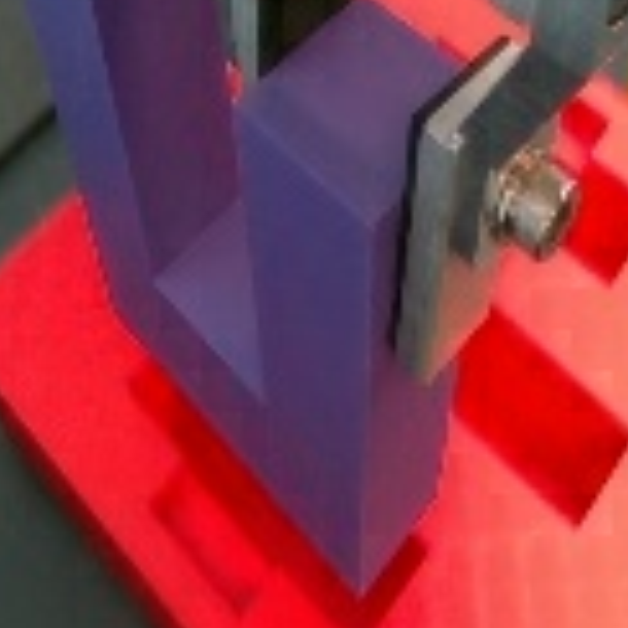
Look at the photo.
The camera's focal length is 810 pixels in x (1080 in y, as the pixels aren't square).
**Question:** i need the depth for the point at column 136, row 481
**Answer:** 252 millimetres.

**Question:** What's the depth of the point at column 249, row 59 in this frame?
**Answer:** 137 millimetres.

**Question:** Let me check the distance from the point at column 440, row 383 to the point at column 249, row 59.
**Answer:** 65 millimetres.

**Question:** The point at column 33, row 115 vs the point at column 471, row 368: how much deeper into the scene is the first?
**Answer:** 86 millimetres.

**Question:** How far does the camera sit from the point at column 440, row 383?
**Answer:** 170 millimetres.

**Question:** Please determine whether the point at column 105, row 2 is closer to the camera than the point at column 332, row 244. (Y/N)
**Answer:** N.

